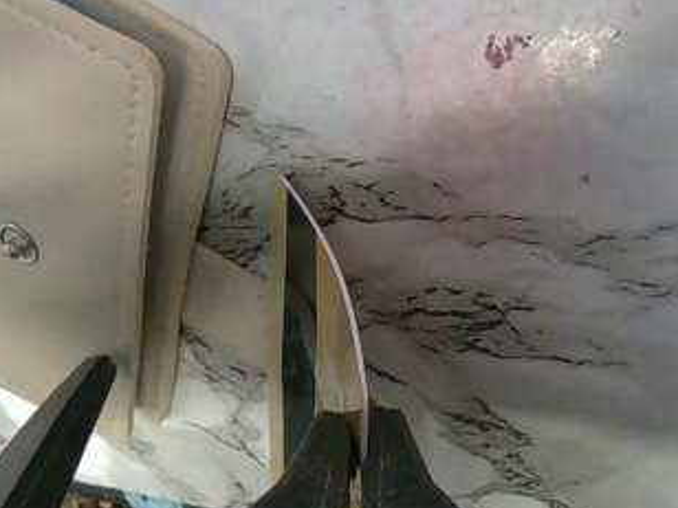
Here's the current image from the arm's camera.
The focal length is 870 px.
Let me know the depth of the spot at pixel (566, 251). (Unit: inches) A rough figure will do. 5
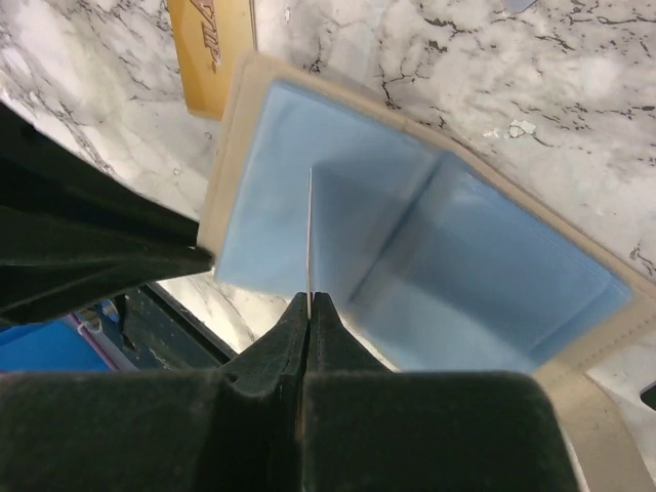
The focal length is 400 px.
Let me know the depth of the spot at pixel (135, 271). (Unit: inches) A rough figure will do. 7
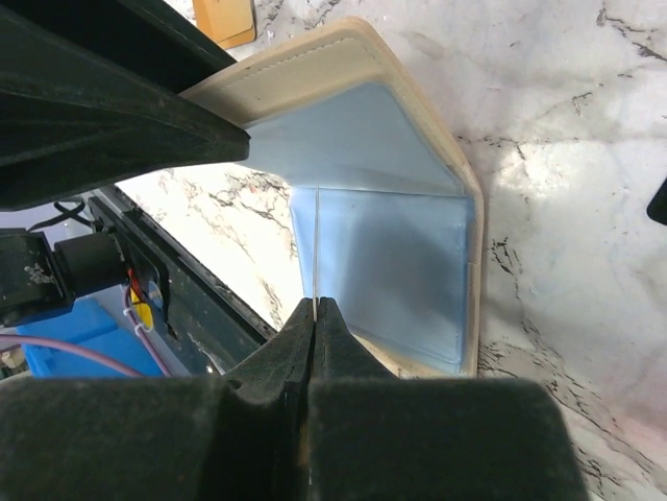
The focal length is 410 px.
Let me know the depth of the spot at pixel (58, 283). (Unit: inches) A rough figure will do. 16
